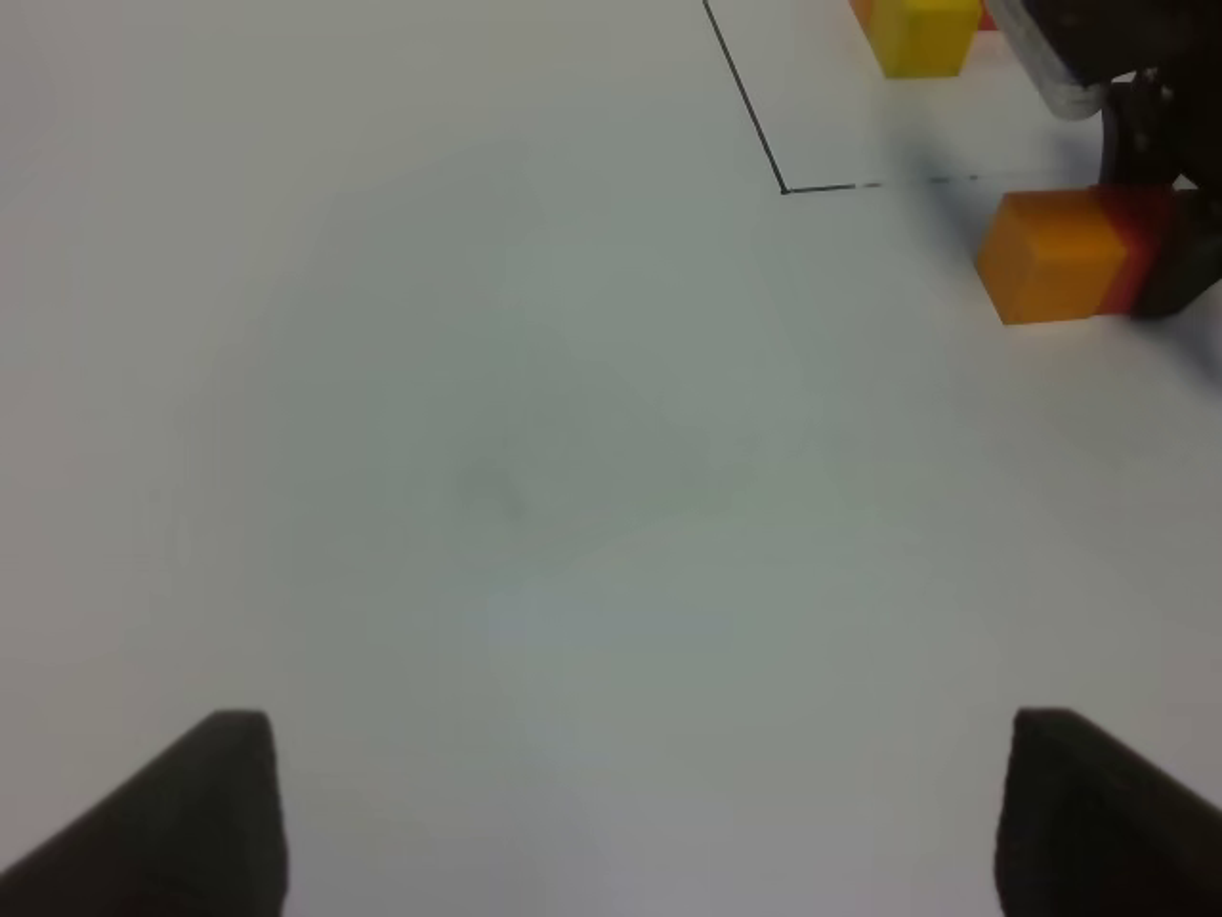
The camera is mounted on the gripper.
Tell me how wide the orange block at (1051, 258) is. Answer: 6.1 centimetres.
